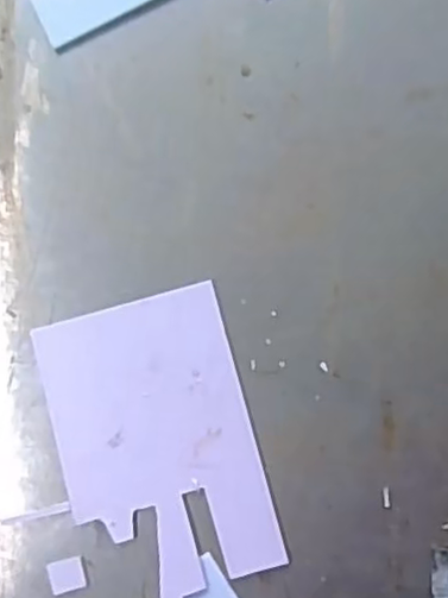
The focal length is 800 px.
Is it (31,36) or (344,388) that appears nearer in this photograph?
(344,388)

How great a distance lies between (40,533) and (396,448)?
26.6cm

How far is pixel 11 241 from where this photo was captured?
0.624 metres

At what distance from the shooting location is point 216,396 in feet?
1.916

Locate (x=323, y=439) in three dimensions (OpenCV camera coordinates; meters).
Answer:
(0.072, 0.101, 0.572)

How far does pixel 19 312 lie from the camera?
0.618 m

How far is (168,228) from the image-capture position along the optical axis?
60.5cm

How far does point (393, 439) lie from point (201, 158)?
9.85 inches

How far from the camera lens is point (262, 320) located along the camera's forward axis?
23.15 inches

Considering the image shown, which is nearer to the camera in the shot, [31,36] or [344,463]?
[344,463]

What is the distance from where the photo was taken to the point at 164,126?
61.3 cm

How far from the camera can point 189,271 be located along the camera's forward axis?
0.601 metres

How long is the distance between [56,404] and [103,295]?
8.8 centimetres

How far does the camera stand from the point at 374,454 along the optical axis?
0.563 meters

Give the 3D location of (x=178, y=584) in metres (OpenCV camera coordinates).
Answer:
(-0.032, 0.204, 0.573)

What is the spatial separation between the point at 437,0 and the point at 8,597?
0.546 metres

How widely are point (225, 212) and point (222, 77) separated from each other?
0.105 m

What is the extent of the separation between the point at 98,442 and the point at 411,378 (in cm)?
23.3

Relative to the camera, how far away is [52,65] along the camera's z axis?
63.5 centimetres

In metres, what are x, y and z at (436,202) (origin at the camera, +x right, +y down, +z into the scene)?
(0.156, -0.071, 0.582)
